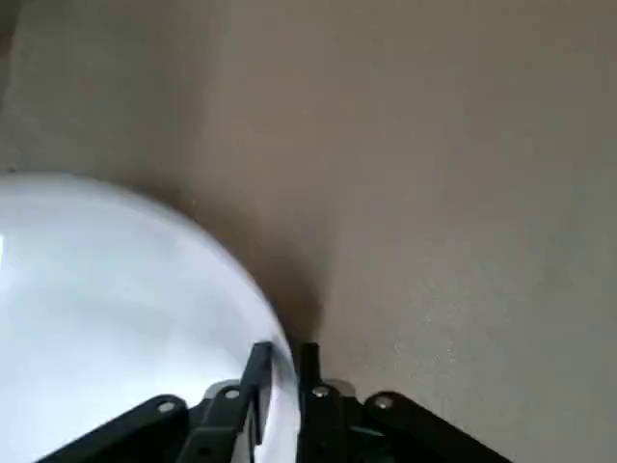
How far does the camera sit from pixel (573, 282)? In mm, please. Estimated at 164 mm.
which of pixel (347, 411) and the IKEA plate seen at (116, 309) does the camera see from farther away The IKEA plate seen at (116, 309) is further.
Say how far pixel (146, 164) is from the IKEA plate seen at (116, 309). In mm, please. Close to 58 mm.
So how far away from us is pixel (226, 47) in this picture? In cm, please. 14.9 cm or so.
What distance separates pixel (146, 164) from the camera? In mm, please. The camera is 151 mm from pixel (146, 164).
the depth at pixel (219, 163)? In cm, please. I'd estimate 15.2 cm.
